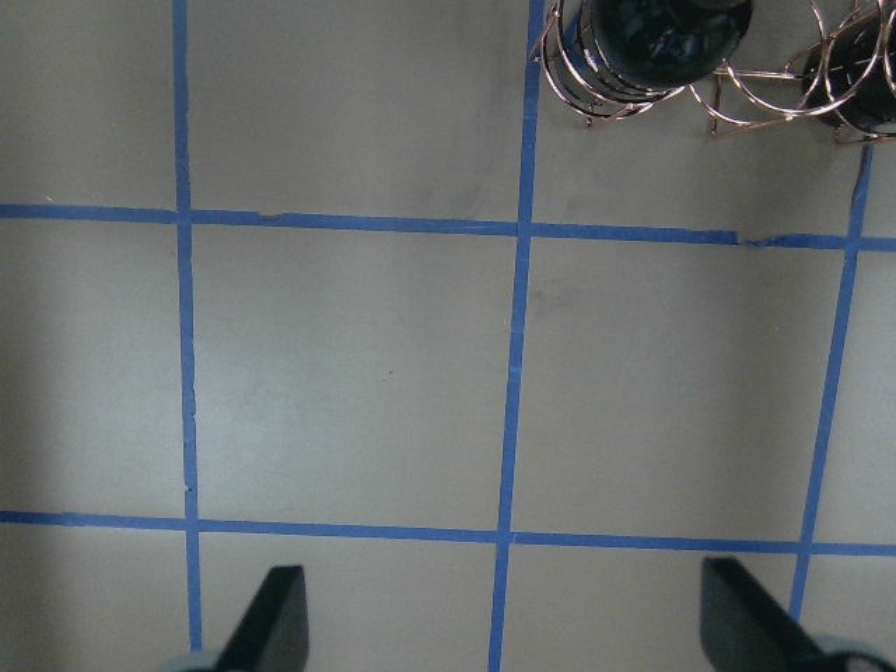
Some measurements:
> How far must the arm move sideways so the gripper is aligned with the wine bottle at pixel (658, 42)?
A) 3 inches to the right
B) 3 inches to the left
A
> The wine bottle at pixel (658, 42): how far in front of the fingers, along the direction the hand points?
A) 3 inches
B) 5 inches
B
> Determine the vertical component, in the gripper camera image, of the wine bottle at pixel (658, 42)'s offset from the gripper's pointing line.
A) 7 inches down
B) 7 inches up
B
